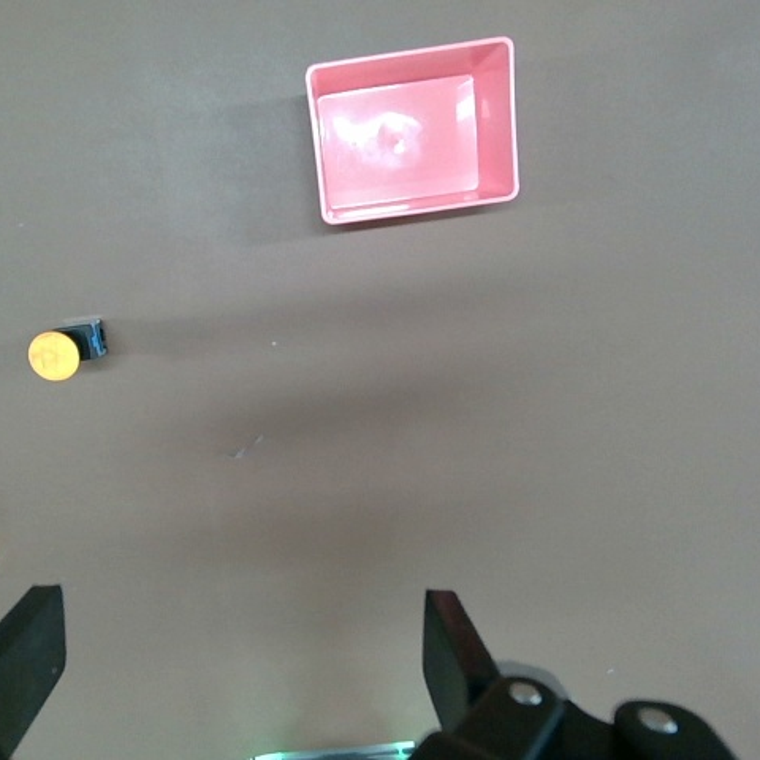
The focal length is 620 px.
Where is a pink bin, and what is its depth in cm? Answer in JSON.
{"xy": [415, 125], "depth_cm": 49.7}
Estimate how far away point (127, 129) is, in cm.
49.9
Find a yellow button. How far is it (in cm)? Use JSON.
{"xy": [53, 349], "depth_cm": 46.9}
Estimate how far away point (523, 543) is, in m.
0.603
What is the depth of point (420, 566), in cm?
61.0
